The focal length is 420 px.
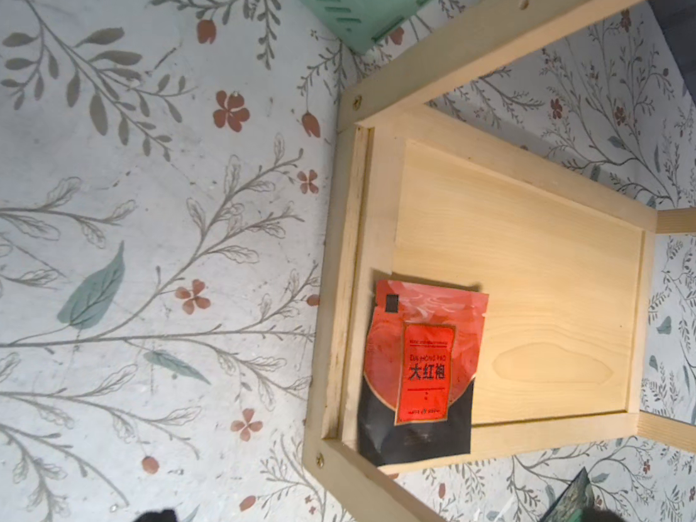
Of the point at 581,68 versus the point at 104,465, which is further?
the point at 581,68

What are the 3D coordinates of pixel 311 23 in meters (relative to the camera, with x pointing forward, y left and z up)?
(0.218, 0.017, 0.109)

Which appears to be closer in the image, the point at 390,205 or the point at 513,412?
the point at 390,205

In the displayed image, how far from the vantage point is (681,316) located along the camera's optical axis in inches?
16.79

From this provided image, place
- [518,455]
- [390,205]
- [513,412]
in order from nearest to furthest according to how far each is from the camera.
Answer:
[390,205] < [513,412] < [518,455]

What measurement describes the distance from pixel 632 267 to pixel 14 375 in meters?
0.395

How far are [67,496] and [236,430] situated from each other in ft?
0.218

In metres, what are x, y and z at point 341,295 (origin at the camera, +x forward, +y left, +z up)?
(0.204, 0.002, -0.016)

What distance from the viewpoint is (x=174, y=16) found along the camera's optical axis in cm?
18.8

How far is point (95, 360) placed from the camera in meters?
0.172

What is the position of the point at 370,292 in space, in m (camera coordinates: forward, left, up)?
(0.208, -0.012, -0.015)

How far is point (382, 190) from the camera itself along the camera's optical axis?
21.2 centimetres

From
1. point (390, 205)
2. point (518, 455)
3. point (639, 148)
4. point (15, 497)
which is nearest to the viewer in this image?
point (15, 497)

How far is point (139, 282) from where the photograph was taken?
180 millimetres

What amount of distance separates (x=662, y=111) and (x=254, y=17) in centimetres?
39.6

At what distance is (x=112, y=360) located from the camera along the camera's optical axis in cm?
17.5

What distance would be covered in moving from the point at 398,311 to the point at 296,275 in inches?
2.15

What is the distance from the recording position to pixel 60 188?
0.168 metres

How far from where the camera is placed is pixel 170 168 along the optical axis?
0.612 ft

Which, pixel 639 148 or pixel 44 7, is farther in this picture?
pixel 639 148

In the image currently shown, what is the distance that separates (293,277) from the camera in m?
0.213

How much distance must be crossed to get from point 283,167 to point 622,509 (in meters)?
0.427
